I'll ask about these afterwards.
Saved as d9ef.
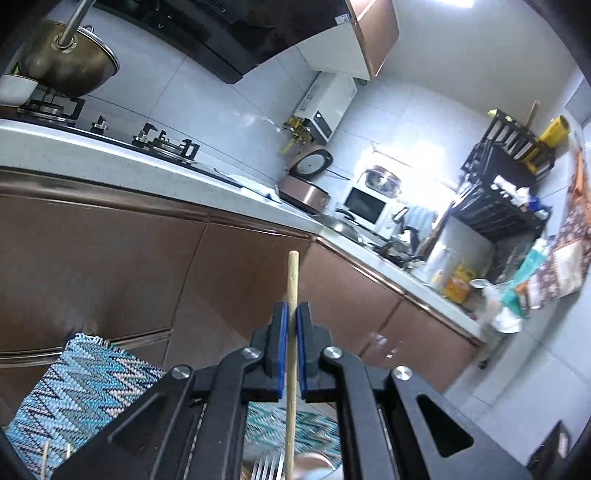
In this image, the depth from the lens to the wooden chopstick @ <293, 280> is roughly 5.2 inches.
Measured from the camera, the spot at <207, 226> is 17.6 inches away.
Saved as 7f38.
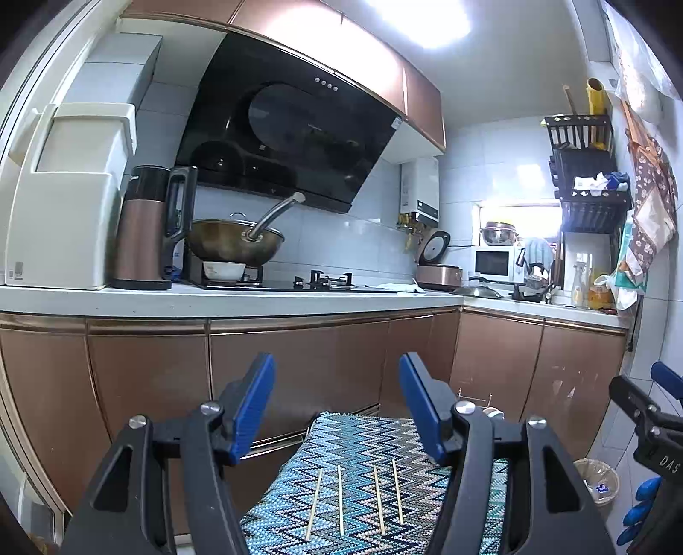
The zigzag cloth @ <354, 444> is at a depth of 21.6 inches.
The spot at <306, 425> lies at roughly 26.0 inches from the camera.
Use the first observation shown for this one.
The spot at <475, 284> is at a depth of 27.8 inches.
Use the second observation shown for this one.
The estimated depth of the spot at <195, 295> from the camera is 17.8 inches.
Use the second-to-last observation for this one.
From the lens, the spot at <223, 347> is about 32.7 inches away.
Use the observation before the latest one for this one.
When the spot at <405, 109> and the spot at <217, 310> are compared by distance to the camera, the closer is the spot at <217, 310>.
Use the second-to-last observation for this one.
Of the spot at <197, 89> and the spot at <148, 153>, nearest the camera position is the spot at <148, 153>.
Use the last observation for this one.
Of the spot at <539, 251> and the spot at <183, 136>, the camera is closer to the spot at <183, 136>.
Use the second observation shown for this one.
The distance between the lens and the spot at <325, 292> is 29.5 inches.
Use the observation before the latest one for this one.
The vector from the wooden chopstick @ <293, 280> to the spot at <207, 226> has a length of 14.5 inches.
